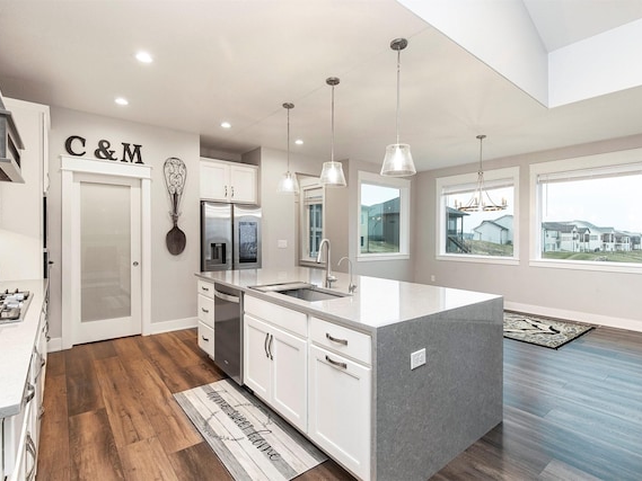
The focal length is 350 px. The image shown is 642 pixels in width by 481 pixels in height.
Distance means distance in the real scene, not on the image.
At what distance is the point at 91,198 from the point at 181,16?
271 centimetres

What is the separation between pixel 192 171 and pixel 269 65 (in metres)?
2.30

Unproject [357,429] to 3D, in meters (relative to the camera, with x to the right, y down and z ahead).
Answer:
(0.17, 0.91, 1.67)

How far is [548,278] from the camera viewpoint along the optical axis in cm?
537

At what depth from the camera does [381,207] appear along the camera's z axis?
6.93 meters

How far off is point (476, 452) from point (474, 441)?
0.08 meters

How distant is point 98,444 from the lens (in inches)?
83.9

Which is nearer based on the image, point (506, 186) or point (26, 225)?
point (26, 225)

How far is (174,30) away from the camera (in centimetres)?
239

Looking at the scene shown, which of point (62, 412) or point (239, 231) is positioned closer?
point (62, 412)

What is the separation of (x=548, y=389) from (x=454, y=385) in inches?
59.2

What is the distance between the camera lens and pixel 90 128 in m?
3.98

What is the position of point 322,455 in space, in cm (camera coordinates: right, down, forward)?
(1, 125, 202)

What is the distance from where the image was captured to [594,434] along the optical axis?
223 cm

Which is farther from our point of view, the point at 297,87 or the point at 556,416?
the point at 297,87

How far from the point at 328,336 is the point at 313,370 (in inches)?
10.7

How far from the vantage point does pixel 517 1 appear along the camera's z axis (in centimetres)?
309

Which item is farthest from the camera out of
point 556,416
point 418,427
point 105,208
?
point 105,208

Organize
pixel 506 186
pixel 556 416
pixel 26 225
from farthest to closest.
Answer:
pixel 506 186 → pixel 26 225 → pixel 556 416

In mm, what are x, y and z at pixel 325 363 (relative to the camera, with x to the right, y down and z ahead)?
(24, 661, 1865)

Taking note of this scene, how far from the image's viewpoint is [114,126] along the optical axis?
413 centimetres

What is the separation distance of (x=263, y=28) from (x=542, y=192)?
199 inches

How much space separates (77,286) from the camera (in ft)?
12.9
